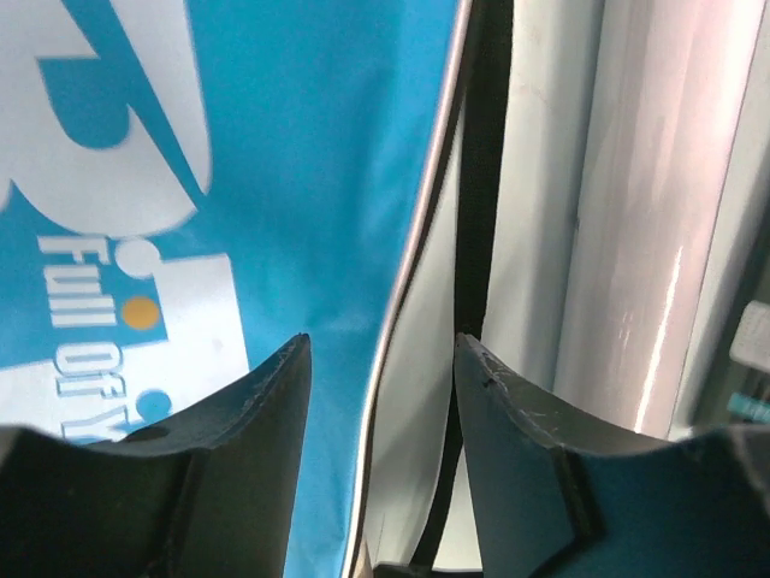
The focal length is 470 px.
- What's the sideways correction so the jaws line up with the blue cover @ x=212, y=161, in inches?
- Around 2.5 inches left.
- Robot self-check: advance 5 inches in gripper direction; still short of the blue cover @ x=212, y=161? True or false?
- false
